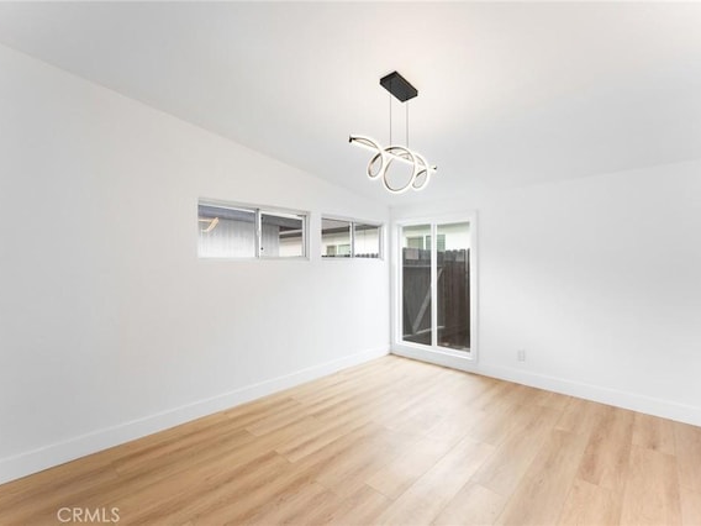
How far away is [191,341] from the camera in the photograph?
2.94 m

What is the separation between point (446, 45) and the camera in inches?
73.6

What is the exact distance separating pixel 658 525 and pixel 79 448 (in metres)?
3.69

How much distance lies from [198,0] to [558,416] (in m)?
4.12

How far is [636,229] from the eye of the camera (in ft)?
10.6

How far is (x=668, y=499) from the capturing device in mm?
2031

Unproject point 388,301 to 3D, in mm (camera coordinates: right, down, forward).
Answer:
(577, 616, 5136)

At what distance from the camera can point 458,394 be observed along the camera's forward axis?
3530mm

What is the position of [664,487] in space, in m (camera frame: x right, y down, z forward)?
(1.98, 1.42, 2.14)

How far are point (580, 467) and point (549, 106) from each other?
2535 millimetres

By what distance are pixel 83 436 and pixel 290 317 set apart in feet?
6.62

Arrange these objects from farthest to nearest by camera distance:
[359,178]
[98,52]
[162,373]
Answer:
[359,178] > [162,373] > [98,52]

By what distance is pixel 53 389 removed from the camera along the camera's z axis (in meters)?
2.23

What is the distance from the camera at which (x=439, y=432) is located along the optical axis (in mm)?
2740

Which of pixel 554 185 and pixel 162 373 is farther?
pixel 554 185

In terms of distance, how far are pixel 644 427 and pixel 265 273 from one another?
3.73 metres

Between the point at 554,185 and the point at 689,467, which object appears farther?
the point at 554,185

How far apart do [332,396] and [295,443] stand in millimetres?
930

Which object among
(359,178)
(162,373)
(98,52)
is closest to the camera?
(98,52)

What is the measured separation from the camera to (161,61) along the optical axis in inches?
84.1

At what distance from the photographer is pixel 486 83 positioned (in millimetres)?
2172

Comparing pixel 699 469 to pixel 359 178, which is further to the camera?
pixel 359 178

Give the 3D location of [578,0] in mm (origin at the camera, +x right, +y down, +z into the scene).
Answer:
(1049, -1214, 1552)
